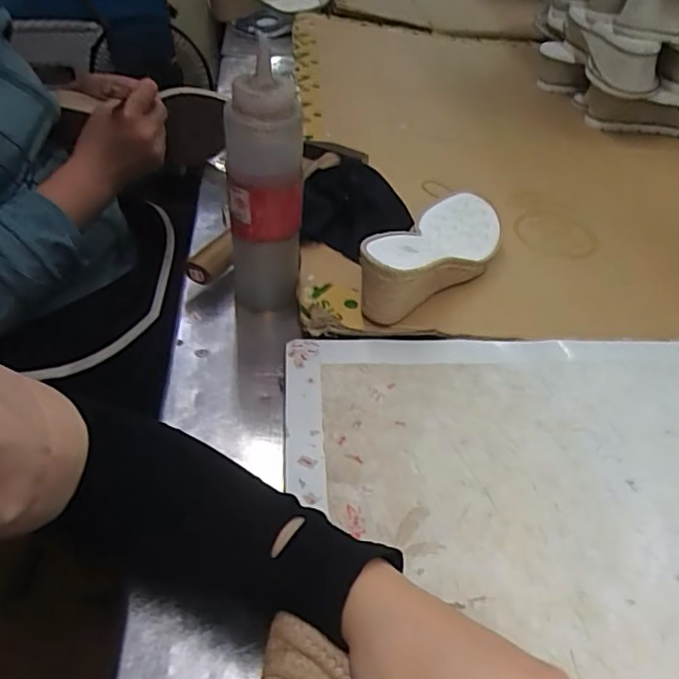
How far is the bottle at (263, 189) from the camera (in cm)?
46.3
